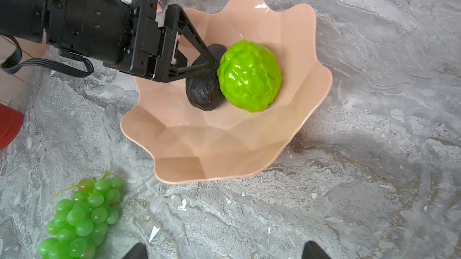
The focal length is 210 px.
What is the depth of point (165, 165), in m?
0.230
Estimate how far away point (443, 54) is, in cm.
23.2
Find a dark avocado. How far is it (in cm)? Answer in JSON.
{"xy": [203, 89], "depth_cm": 26.2}
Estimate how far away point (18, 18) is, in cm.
14.4
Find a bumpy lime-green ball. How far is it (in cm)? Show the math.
Position in the image: (250, 75)
Opposite edges: (220, 60), (278, 91)
Size in the image = sqrt((278 - 220)**2 + (91 - 60)**2) = 66 px
Real size ~ 7.5 cm
Distance from the camera = focal length * real size / size in the image = 210 * 7.5 / 66 = 23.9 cm
